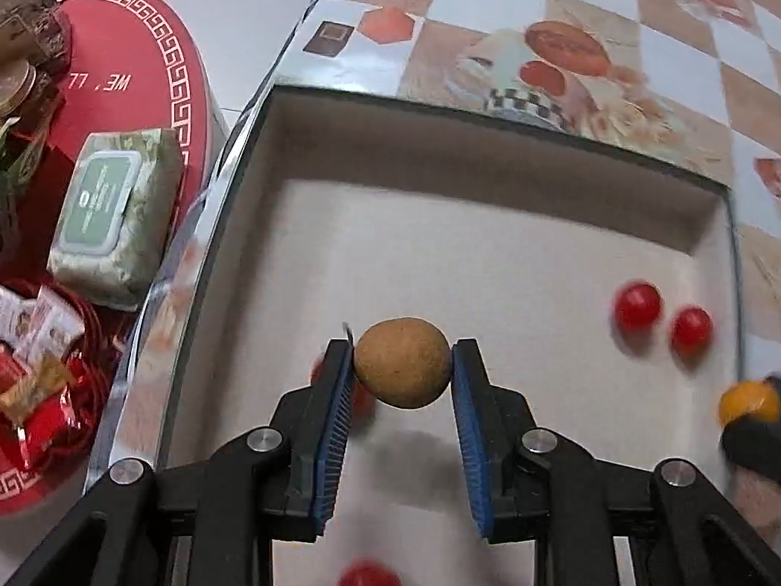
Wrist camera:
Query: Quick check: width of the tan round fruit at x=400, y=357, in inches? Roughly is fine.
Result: 1in
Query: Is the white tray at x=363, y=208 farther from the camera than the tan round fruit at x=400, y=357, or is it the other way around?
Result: The white tray
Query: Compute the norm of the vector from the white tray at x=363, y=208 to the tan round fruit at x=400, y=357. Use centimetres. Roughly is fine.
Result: 9cm
